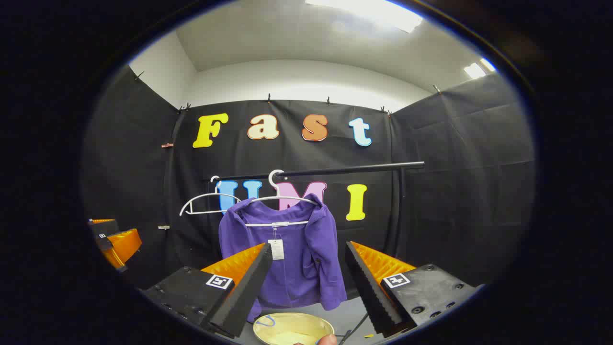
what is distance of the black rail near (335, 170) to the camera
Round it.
Approx. 39 cm

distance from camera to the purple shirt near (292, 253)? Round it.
Approx. 47 cm

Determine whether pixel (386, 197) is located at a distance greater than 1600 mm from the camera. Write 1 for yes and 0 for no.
0

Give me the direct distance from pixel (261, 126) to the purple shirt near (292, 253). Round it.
Approx. 94 cm

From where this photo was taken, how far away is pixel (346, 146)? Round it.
Approx. 110 cm

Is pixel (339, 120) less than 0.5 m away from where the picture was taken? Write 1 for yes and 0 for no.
0

